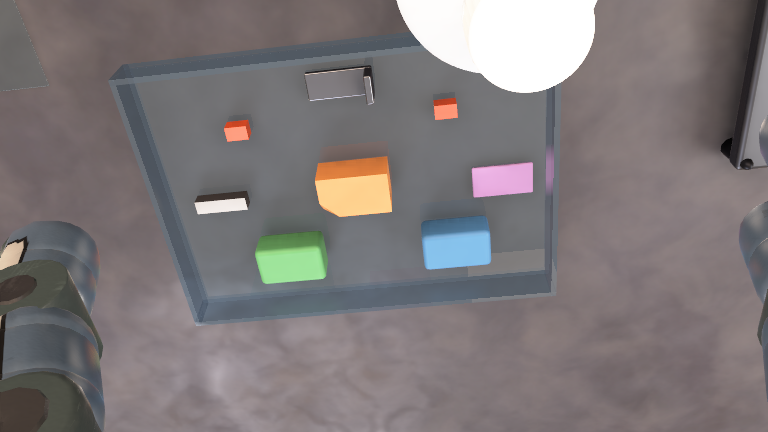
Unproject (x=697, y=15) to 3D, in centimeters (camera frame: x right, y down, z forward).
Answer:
(16.0, -10.2, 34.9)

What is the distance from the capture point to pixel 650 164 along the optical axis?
396 mm

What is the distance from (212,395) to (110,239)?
0.148 meters

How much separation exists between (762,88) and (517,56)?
0.237 meters

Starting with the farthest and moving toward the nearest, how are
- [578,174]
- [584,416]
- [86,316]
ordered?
1. [584,416]
2. [578,174]
3. [86,316]

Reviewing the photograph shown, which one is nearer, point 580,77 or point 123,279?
point 580,77

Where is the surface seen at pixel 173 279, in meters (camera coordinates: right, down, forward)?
(-0.137, 0.041, 0.446)

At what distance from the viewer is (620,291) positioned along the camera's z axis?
0.448 m

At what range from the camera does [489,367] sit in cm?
48.7

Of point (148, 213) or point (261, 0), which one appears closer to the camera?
point (261, 0)

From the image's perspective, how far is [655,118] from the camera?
380 millimetres

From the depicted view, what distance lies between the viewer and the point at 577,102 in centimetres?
37.5

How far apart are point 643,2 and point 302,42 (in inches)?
6.88

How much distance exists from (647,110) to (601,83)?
32mm

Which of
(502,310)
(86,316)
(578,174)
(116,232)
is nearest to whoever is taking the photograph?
(86,316)

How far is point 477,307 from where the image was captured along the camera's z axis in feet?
1.498

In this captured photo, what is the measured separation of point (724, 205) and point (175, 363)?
0.378 meters

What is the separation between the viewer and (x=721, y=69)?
0.364 meters

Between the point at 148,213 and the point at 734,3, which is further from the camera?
the point at 148,213

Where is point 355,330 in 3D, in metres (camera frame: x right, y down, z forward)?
(-0.020, 0.078, 0.469)

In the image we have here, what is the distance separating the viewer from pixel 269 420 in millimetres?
520

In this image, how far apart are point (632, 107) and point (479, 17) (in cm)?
23.6

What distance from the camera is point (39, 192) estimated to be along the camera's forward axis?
0.410 metres
